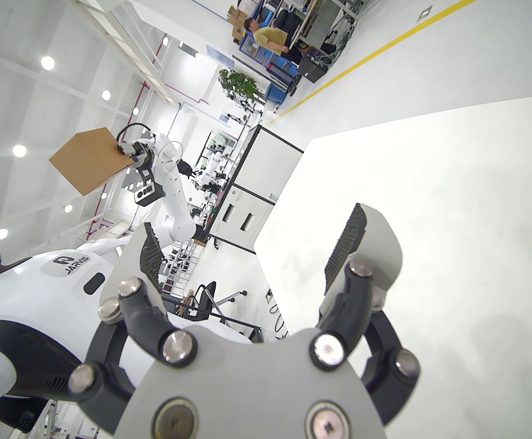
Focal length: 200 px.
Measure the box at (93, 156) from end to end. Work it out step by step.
Physical size ≈ 11.0 cm
Opposite edges: (66, 178), (115, 140)
Apparent size = √((115 − 66)² + (178 − 140)²) = 62 px
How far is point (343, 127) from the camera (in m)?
2.164
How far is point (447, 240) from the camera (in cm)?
27.4
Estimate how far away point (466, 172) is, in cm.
28.4
